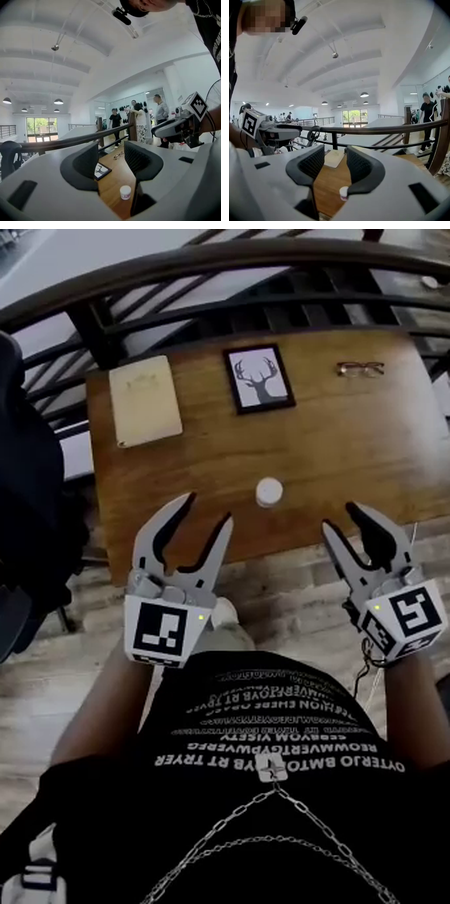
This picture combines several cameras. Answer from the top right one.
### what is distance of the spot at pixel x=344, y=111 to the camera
6.41m or so.

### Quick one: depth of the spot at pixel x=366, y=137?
Looks like 1.91m.

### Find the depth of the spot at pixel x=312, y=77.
3.70m or so.

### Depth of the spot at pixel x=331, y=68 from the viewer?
3.18m from the camera.

